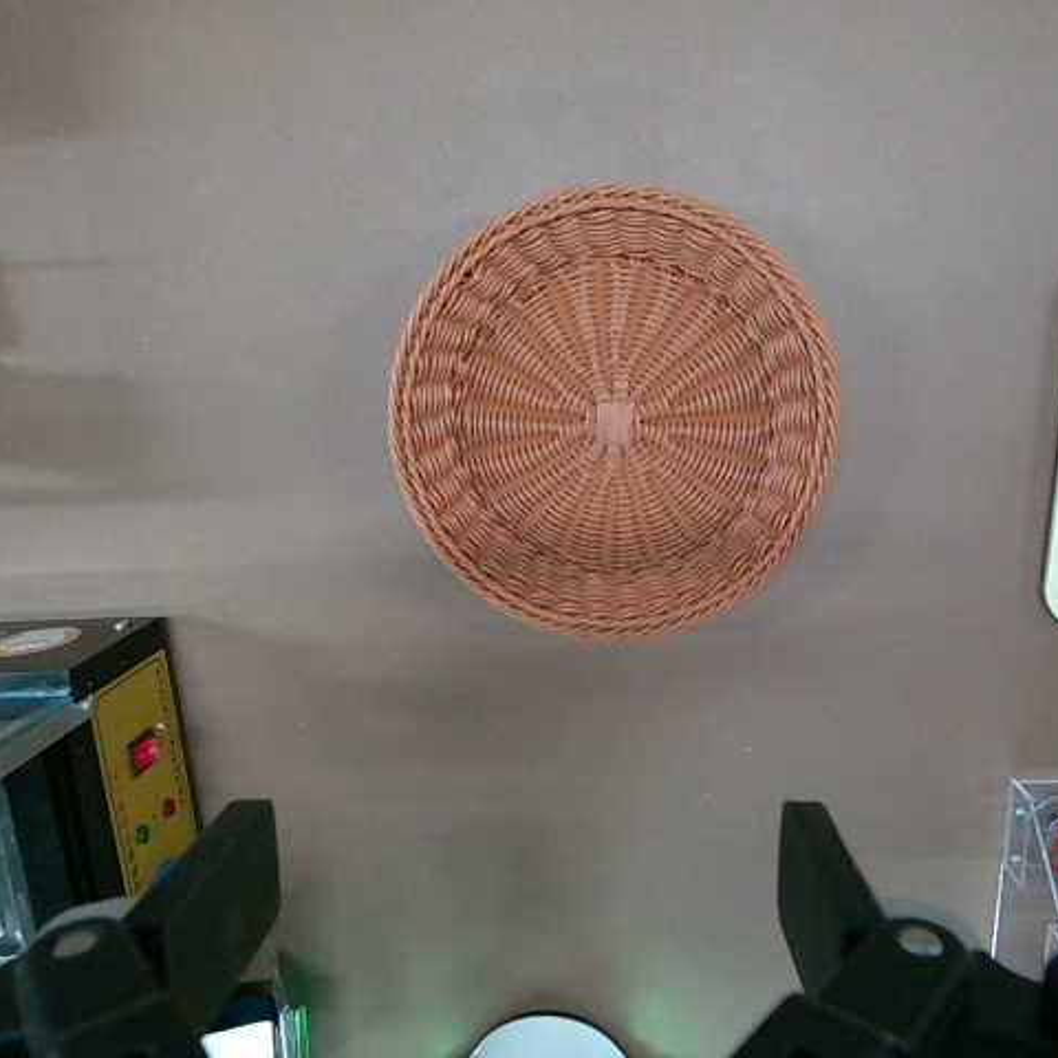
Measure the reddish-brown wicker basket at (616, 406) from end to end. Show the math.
Physical span ≈ 28.9 cm
Endpoints: (613, 186), (613, 635)
Span in pixels = 635 − 186 = 449 px
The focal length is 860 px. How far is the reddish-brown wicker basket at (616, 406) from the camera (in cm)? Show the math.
Depth = focal length × physical span / span in pixels = 860 × 28.9 / 449 = 55.4 cm
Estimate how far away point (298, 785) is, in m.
0.681
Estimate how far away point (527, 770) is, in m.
0.671
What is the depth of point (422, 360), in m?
0.562
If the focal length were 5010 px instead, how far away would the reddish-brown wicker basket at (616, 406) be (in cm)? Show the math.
Depth = focal length × physical span / span in pixels = 5010 × 28.9 / 449 = 322.5 cm
